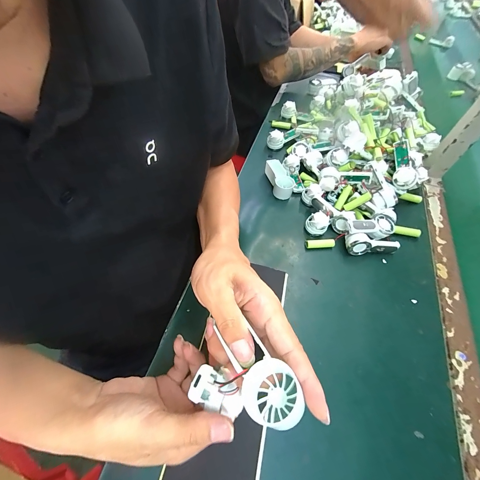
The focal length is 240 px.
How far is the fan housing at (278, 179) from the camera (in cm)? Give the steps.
Opposite edges: (272, 159), (288, 199)
Real span ≈ 9.2 cm
Span in pixels = √((288 − 272)² + (199 − 159)²) = 43 px
Distance from the camera = focal length × real span / span in pixels = 240 × 9.2 / 43 = 51.3 cm
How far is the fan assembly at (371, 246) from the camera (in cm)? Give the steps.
Opposite edges: (345, 247), (399, 242)
Real span ≈ 9.9 cm
Span in pixels = √((399 − 345)² + (247 − 242)²) = 54 px
Distance from the camera = focal length × real span / span in pixels = 240 × 9.9 / 54 = 44.0 cm
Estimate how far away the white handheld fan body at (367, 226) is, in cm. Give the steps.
Opposite edges: (332, 227), (395, 226)
Real span ≈ 11.8 cm
Span in pixels = √((395 − 332)² + (227 − 226)²) = 63 px
Distance from the camera = focal length × real span / span in pixels = 240 × 11.8 / 63 = 45.0 cm
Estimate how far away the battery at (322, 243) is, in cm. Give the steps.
Opposite edges: (305, 244), (335, 243)
Real span ≈ 5.5 cm
Span in pixels = √((335 − 305)² + (244 − 243)²) = 30 px
Distance from the camera = focal length × real span / span in pixels = 240 × 5.5 / 30 = 44.0 cm
